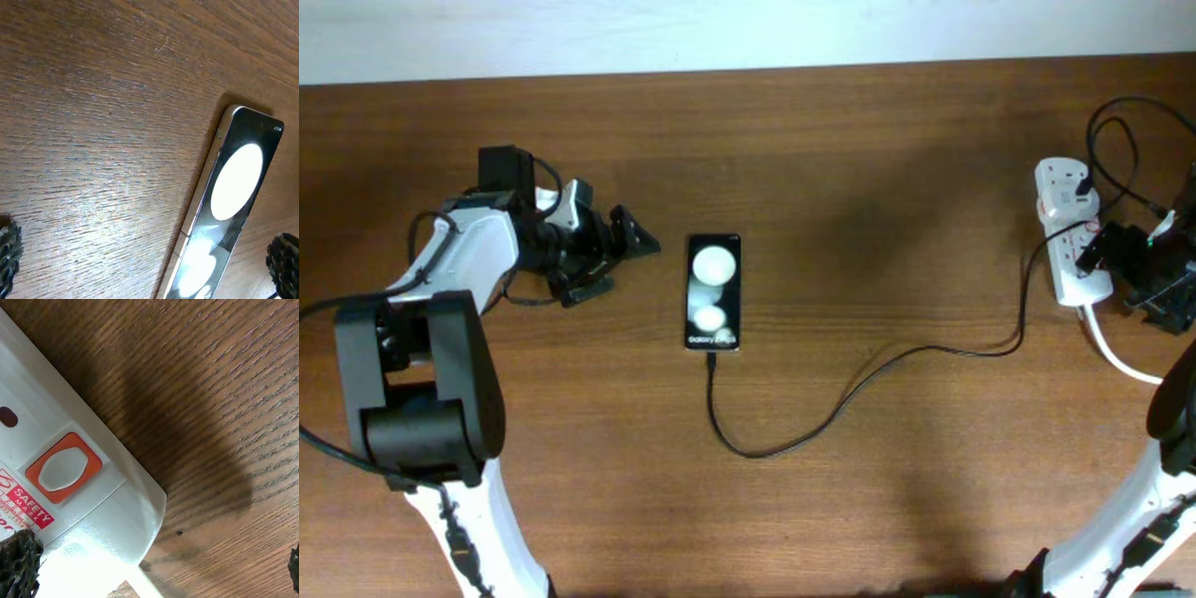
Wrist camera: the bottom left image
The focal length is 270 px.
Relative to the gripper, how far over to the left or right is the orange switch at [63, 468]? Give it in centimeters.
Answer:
Best guess: 3.6 centimeters to the left.
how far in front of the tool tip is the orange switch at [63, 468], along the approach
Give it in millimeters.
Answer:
Around 9 millimeters to go.
